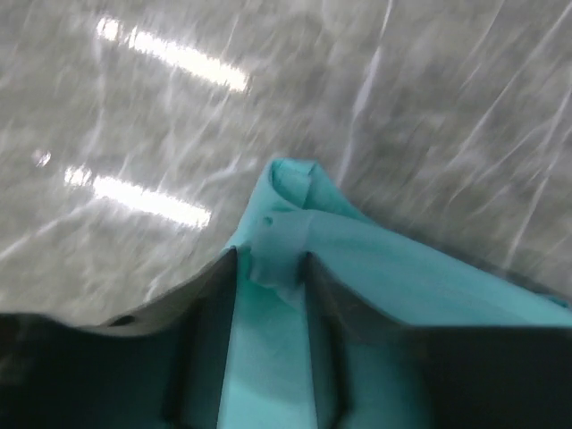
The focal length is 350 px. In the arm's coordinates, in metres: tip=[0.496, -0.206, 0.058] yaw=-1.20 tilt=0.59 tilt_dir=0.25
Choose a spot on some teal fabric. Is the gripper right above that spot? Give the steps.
Teal fabric: at (297, 214)
Spot straight below the gripper: (269, 241)
Gap right in the picture ≈ 0.014 m
Gap up in the picture ≈ 0.011 m
Picture right, in the arm's axes = (cos(yaw), sin(yaw)) = (cos(-1.20), sin(-1.20)) = (0.362, -0.932)
Picture up, in the arm's axes = (-sin(yaw), cos(yaw)) = (0.932, 0.362)
Move = gap right × picture right + gap up × picture up = 0.014 × (0.362, -0.932) + 0.011 × (0.932, 0.362) = (0.015, -0.009) m
Target = tip + move = (0.496, -0.206) + (0.015, -0.009) = (0.511, -0.215) m
Length of the move = √(0.015² + (-0.009)²) = 0.017 m
Lined up (within 0.02 m)? 0.017 < 0.02, so yes
